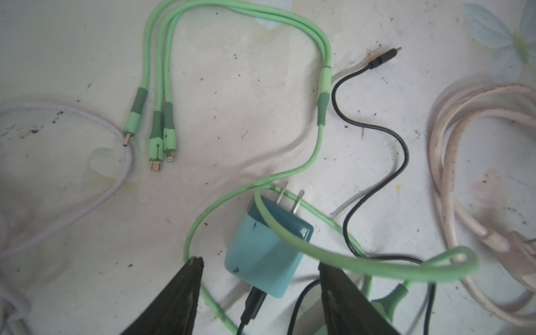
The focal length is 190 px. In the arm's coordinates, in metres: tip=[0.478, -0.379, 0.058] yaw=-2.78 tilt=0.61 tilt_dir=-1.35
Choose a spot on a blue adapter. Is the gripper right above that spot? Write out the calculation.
Blue adapter: at (270, 246)
Where the gripper would land: (257, 259)
Gap right in the picture ≈ 0.008 m
Gap up in the picture ≈ 0.007 m
Picture right, in the arm's axes = (cos(yaw), sin(yaw)) = (cos(-2.78), sin(-2.78)) = (-0.935, -0.354)
Picture up, in the arm's axes = (-sin(yaw), cos(yaw)) = (0.354, -0.935)
Move = gap right × picture right + gap up × picture up = 0.008 × (-0.935, -0.354) + 0.007 × (0.354, -0.935) = (-0.005, -0.009) m
Goal = tip + move = (0.478, -0.379) + (-0.005, -0.009) = (0.473, -0.388) m
Length of the move = √((-0.005)² + (-0.009)²) = 0.010 m
Lined up (within 0.02 m)? 0.010 < 0.02, so yes
